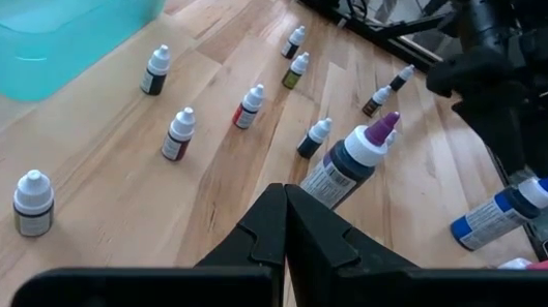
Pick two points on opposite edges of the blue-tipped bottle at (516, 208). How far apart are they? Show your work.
True size ≈ 3.5 cm
Edge pixels: (505, 188), (524, 222)
Size in the image = √((524 − 505)² + (222 − 188)²) = 39 px
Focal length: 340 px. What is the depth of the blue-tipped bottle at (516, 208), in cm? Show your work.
Distance = focal length × true size ÷ size in the image = 340 × 3.5 ÷ 39 = 30.5 cm
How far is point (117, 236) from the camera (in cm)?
21.0
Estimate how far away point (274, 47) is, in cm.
48.7
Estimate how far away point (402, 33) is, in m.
0.685
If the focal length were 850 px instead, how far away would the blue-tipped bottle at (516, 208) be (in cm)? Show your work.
Distance = focal length × true size ÷ size in the image = 850 × 3.5 ÷ 39 = 76.3 cm
